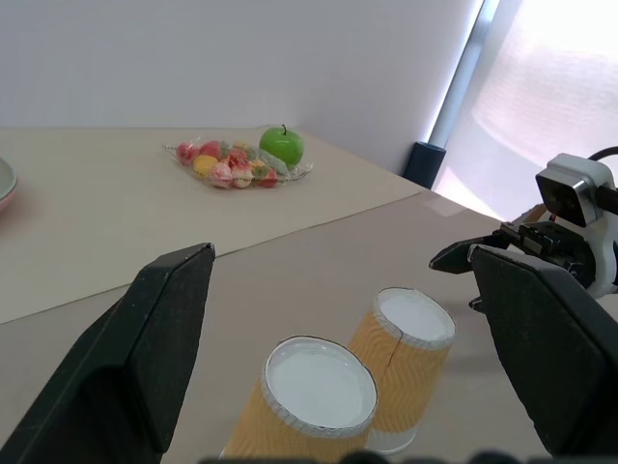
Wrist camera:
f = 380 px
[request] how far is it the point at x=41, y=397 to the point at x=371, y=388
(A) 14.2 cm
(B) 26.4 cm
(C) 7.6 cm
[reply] A
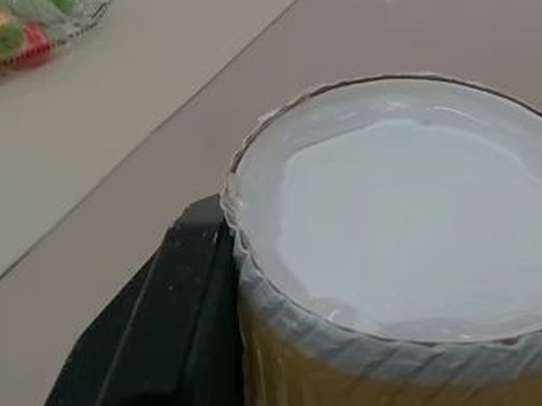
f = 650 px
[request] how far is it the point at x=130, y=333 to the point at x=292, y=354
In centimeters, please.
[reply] 1.7 cm.
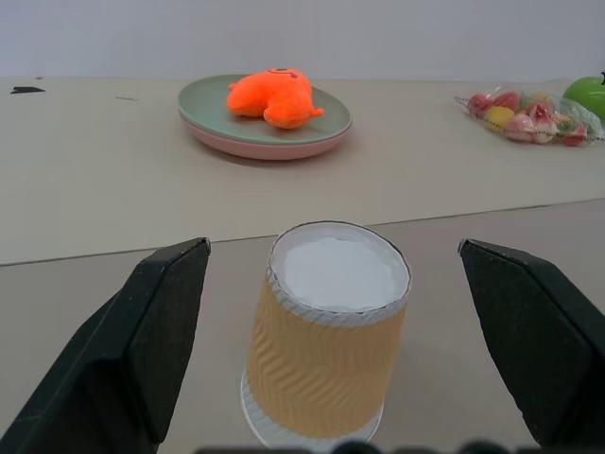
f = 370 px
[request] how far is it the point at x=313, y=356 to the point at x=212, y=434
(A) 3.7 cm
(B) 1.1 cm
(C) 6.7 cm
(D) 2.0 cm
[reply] C
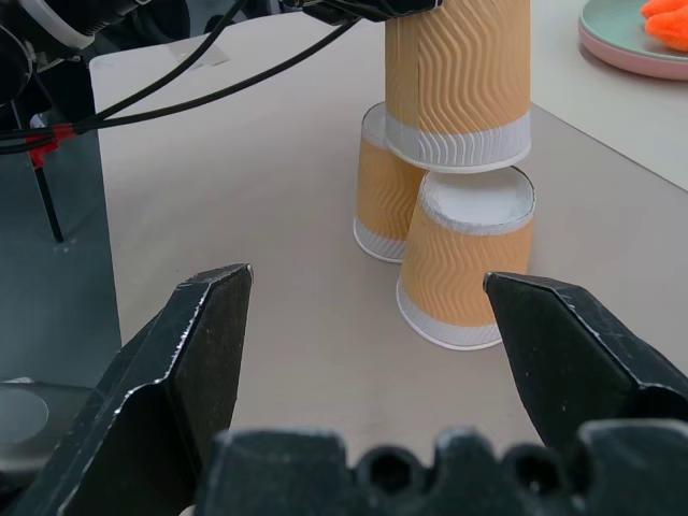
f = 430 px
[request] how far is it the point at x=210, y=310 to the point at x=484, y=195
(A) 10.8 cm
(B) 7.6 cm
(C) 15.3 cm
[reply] C
